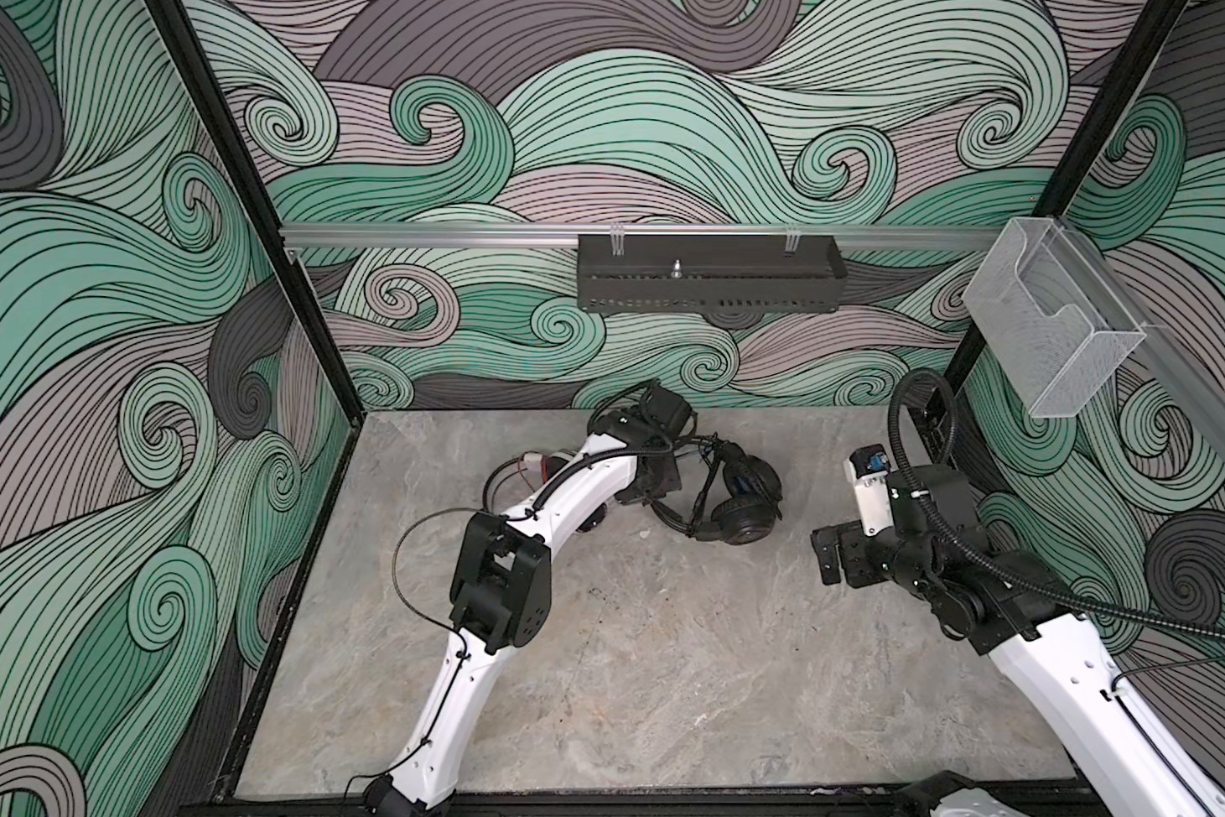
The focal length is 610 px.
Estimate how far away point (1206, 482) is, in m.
0.714
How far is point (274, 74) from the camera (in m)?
0.818
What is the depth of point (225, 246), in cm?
88.6
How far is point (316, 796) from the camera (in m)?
0.793
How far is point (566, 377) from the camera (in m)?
1.222
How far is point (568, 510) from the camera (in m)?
0.646
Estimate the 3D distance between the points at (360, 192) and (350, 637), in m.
0.687
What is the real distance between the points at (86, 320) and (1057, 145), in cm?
127.0
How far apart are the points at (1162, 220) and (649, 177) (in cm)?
67.4
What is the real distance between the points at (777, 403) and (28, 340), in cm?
114.0
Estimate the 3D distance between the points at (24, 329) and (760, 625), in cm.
95.2
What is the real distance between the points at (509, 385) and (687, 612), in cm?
59.0
